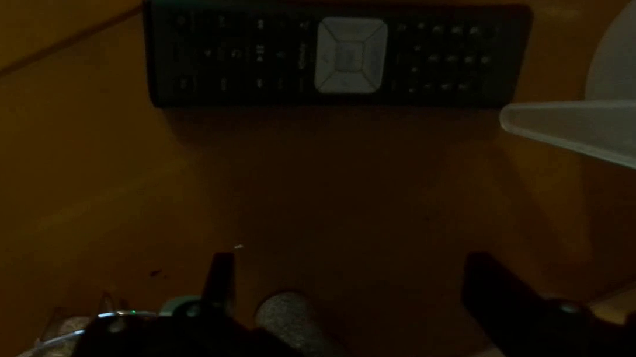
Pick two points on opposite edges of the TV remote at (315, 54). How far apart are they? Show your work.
Real size ≈ 19.9 cm
Opposite edges: (145, 54), (524, 54)
Size in the image = 524 − 145 = 379 px
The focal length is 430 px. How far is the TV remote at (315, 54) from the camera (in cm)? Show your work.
Depth = focal length × real size ÷ size in the image = 430 × 19.9 ÷ 379 = 22.6 cm
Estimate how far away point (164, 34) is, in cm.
19.7
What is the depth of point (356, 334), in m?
0.30
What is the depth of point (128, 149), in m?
0.24
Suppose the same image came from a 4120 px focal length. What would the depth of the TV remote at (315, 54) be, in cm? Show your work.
Depth = focal length × real size ÷ size in the image = 4120 × 19.9 ÷ 379 = 216.3 cm
